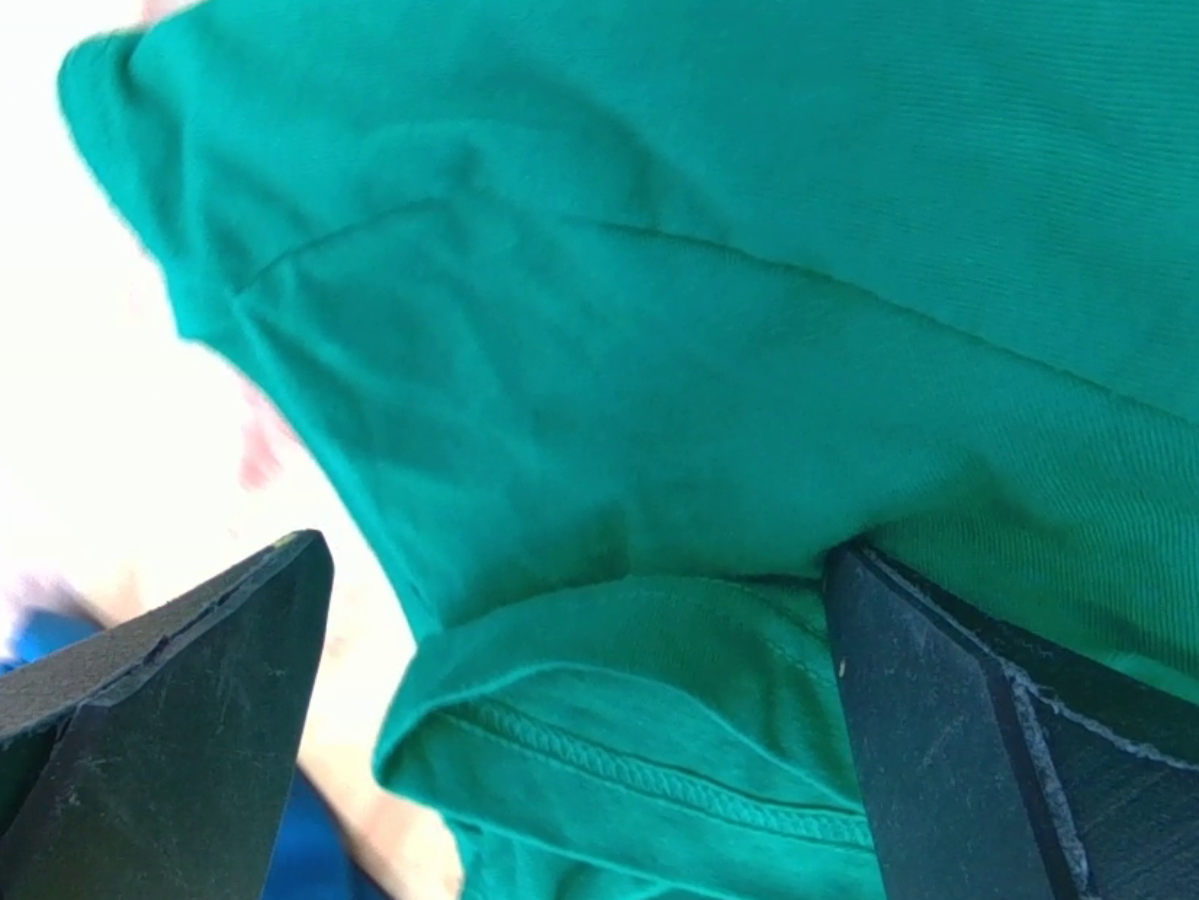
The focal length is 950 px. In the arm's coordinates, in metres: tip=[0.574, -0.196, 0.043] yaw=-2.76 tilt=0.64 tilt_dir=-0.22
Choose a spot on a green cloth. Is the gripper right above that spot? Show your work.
Green cloth: at (735, 237)
Going straight down, the gripper lands at: (613, 526)
Offset right in the picture ≈ 0.015 m
Offset up in the picture ≈ 0.050 m
Picture right, in the arm's axes = (cos(yaw), sin(yaw)) = (cos(-2.76), sin(-2.76)) = (-0.928, -0.372)
Picture up, in the arm's axes = (-sin(yaw), cos(yaw)) = (0.372, -0.928)
Move = offset right × picture right + offset up × picture up = 0.015 × (-0.928, -0.372) + 0.050 × (0.372, -0.928) = (0.005, -0.052) m
New position = tip + move = (0.574, -0.196) + (0.005, -0.052) = (0.579, -0.248) m
Distance to move = √(0.005² + (-0.052)²) = 0.052 m
Lined up (within 0.02 m)? 0.052 ≥ 0.02, so no
